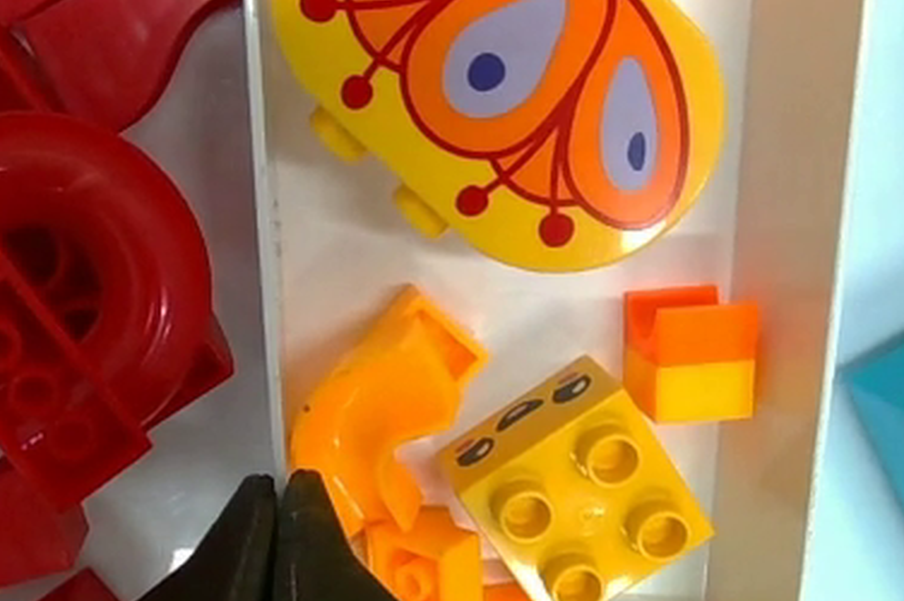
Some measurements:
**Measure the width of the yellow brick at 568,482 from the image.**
Roughly 2.9 centimetres

